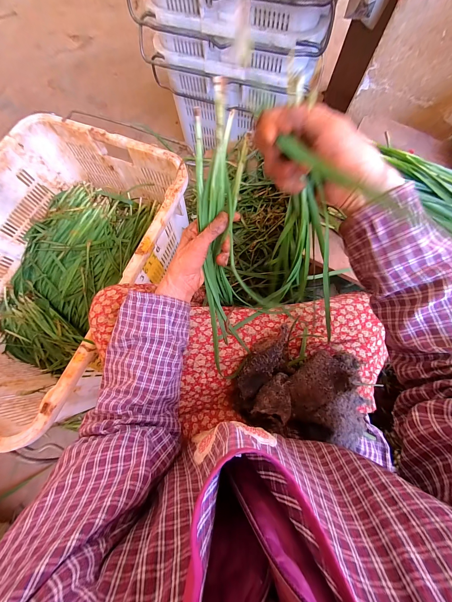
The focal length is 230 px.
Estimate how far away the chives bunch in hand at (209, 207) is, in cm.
32.9
